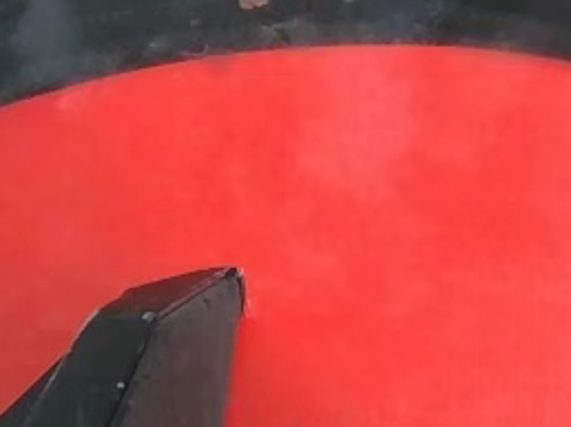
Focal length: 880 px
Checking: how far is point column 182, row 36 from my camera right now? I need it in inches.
5.2 inches
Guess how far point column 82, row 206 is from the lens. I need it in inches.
4.6 inches
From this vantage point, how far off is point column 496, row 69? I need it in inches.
4.9 inches
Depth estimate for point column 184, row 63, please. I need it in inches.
5.1 inches
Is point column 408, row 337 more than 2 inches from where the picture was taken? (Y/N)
Y
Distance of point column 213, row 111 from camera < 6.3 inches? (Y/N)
Y
